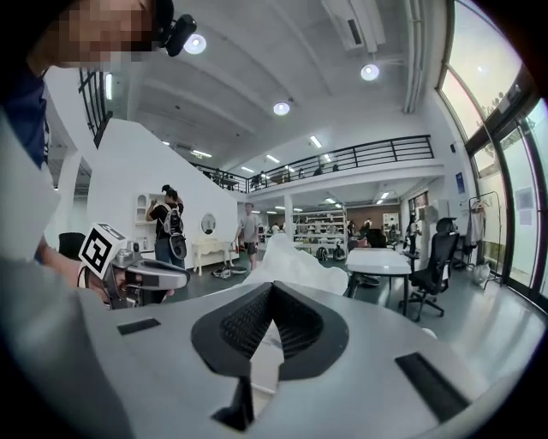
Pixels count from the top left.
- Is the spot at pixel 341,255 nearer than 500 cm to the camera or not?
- yes
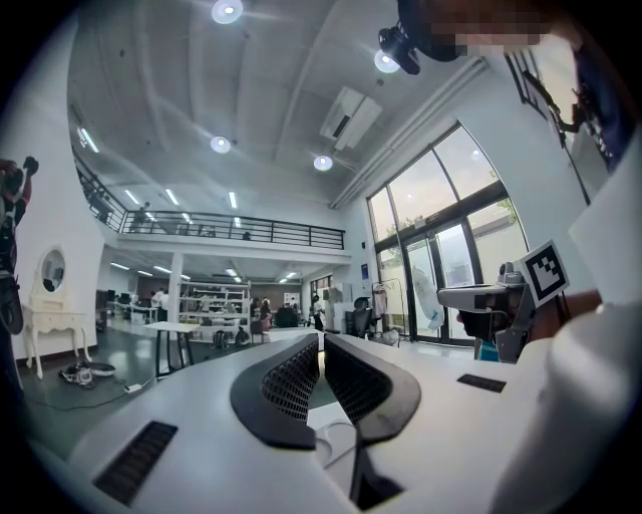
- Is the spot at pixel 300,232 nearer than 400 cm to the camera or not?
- no
